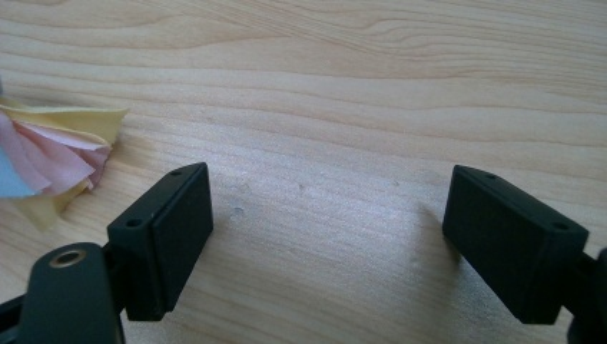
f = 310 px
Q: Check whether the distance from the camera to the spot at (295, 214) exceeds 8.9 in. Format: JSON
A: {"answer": false}
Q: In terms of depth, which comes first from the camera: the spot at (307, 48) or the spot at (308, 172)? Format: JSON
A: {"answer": "spot at (308, 172)"}
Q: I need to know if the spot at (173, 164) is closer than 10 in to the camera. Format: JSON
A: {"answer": true}
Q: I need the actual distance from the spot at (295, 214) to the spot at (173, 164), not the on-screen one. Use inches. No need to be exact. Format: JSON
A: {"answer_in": 2}
